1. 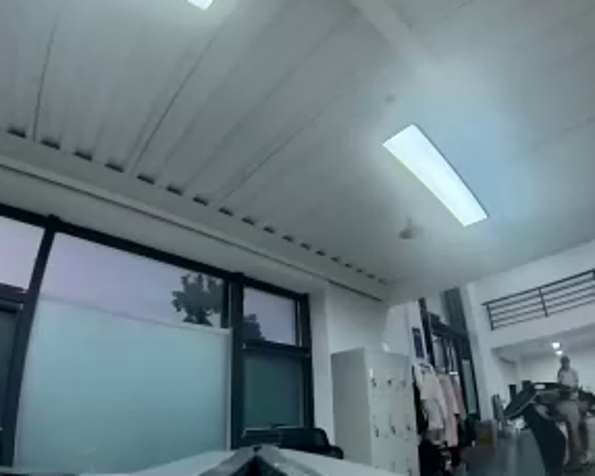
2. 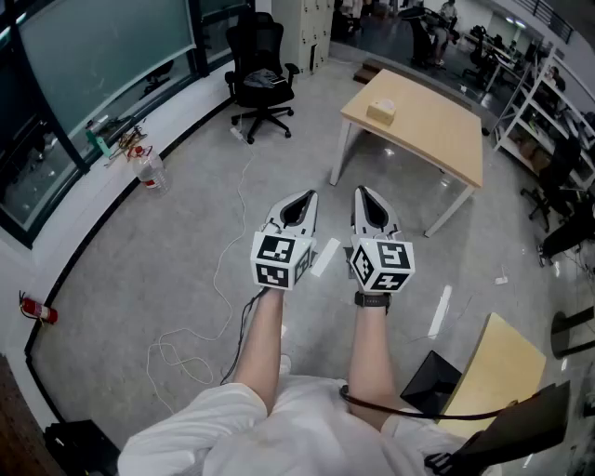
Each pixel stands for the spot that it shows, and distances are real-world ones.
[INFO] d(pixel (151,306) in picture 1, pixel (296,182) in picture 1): 1.43 m
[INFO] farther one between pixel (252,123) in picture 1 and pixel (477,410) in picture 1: Pixel (477,410) in picture 1
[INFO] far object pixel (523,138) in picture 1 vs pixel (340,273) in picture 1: Pixel (340,273) in picture 1
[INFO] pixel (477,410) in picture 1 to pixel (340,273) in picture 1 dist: 5.31 m
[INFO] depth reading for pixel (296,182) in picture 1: 2.26 m
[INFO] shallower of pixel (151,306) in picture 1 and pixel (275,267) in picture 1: Pixel (151,306) in picture 1
